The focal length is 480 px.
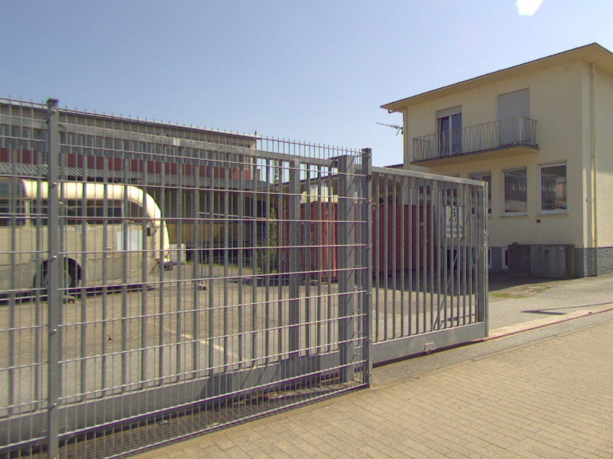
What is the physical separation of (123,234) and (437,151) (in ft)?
43.3

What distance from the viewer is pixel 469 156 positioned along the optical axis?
18.0 meters

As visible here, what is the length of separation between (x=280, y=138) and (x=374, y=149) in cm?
102

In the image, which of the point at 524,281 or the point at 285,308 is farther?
the point at 524,281

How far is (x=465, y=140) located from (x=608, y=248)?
6.58m

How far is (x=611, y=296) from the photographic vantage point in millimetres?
10696

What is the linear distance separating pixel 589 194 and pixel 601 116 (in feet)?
9.49

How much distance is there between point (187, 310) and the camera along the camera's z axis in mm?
9267

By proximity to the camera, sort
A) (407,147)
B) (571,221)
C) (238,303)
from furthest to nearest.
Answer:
1. (407,147)
2. (571,221)
3. (238,303)

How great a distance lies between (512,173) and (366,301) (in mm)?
13437

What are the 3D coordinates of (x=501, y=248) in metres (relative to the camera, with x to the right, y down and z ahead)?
(7.48, 0.71, 17.85)

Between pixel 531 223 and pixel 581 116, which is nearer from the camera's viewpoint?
pixel 581 116

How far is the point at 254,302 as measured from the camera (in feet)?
34.8

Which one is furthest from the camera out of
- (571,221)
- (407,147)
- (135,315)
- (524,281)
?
(407,147)

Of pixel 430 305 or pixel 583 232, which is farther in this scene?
pixel 583 232

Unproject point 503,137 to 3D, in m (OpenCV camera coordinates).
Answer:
(7.52, -3.38, 17.81)

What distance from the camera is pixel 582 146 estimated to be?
15.4m

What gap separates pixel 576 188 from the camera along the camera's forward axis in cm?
1560

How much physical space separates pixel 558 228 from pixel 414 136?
22.1 feet

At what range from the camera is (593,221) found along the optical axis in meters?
15.7

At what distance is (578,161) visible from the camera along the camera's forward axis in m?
15.5

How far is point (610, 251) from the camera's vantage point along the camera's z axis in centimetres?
1649

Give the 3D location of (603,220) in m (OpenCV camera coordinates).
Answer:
(10.45, -0.32, 16.18)
